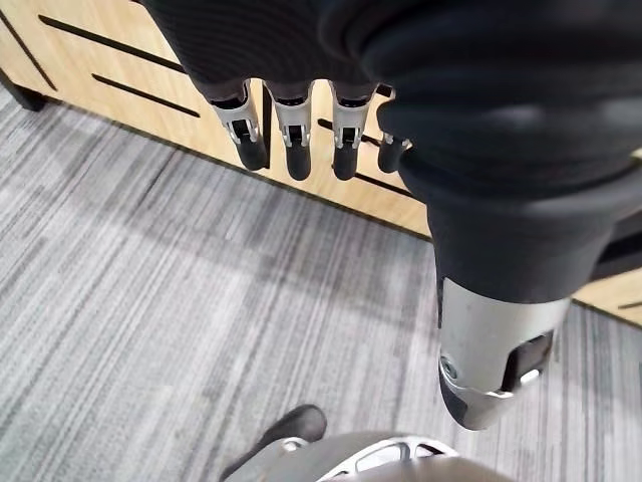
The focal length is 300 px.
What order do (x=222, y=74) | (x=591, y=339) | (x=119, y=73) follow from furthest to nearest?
(x=591, y=339) > (x=119, y=73) > (x=222, y=74)

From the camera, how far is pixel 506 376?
0.359 feet

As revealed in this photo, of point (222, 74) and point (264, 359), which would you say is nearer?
point (222, 74)

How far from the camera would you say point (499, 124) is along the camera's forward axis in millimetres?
52

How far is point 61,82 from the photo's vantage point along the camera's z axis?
0.560 m

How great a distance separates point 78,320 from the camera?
0.524 m

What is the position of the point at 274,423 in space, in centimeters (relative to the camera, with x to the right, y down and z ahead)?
(-9.6, 30.0, 52.8)

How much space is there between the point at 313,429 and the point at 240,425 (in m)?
0.125

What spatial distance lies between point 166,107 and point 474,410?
2.045ft

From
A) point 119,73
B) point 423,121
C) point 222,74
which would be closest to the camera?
point 423,121

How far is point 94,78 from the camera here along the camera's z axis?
1.712 feet

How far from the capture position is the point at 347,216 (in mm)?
704

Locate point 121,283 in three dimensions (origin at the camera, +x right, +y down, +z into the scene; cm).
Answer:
(-38.3, 6.2, 56.1)

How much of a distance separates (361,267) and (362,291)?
0.054 meters

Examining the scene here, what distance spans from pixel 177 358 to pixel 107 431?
137mm

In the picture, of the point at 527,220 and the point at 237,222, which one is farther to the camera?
the point at 237,222

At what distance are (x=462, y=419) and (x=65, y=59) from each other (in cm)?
73.0

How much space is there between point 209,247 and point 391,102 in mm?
609

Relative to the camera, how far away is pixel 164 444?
19.11 inches

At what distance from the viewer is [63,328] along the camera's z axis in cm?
51.5

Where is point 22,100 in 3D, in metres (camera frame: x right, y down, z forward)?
(-0.656, -0.319, 0.639)

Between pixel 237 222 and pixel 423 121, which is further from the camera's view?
pixel 237 222

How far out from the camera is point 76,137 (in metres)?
0.650
